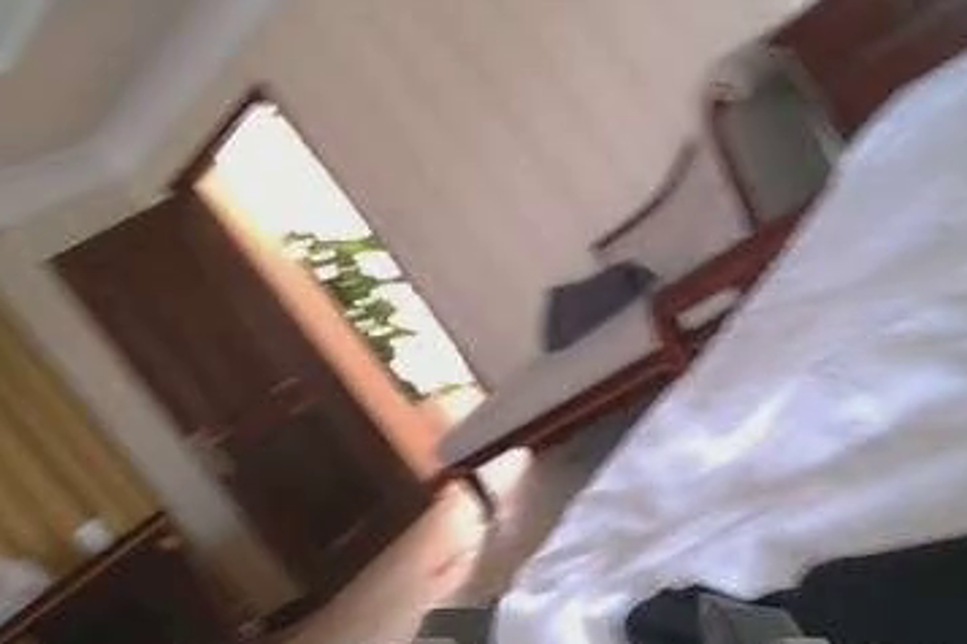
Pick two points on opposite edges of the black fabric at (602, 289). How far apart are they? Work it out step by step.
Real size: about 43.9 cm
Endpoints: (543, 329), (638, 266)
Size in pixels = sqrt((638 - 543)^2 + (329 - 266)^2) = 114 px
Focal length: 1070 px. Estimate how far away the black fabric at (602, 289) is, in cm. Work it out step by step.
Depth = focal length * real size / size in pixels = 1070 * 43.9 / 114 = 412.0 cm
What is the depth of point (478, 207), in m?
4.42
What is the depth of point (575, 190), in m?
4.18
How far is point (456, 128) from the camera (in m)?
4.30
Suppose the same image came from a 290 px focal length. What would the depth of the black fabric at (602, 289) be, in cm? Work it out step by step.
Depth = focal length * real size / size in pixels = 290 * 43.9 / 114 = 111.7 cm
